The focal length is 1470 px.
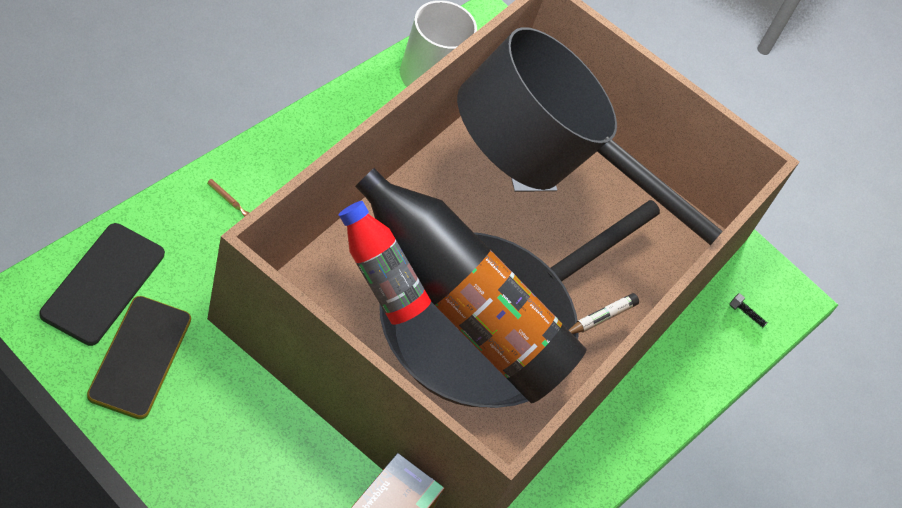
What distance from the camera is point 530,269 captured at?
5.893 feet

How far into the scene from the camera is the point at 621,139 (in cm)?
196.6

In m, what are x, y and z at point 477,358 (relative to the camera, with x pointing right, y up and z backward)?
(0.031, -0.123, -1.741)

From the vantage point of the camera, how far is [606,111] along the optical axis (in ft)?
5.807

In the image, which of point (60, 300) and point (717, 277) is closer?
point (60, 300)

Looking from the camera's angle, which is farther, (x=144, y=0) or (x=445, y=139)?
(x=144, y=0)

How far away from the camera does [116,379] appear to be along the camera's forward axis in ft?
5.318

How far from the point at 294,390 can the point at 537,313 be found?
0.943 ft

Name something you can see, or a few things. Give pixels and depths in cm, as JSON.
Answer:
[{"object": "bottle", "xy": [476, 289], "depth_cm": 160.8}]

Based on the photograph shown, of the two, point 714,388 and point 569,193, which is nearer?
point 714,388

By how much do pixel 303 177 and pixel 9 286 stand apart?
35.9 cm

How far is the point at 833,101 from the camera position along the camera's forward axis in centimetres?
308.9

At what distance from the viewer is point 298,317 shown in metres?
1.558

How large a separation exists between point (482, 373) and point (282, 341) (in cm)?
25.5

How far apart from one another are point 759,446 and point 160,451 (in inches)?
51.12

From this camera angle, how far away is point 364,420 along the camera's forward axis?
1599 mm

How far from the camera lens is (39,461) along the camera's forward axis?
1.479 meters

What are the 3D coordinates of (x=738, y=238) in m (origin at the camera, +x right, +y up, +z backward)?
(0.354, 0.019, -1.813)
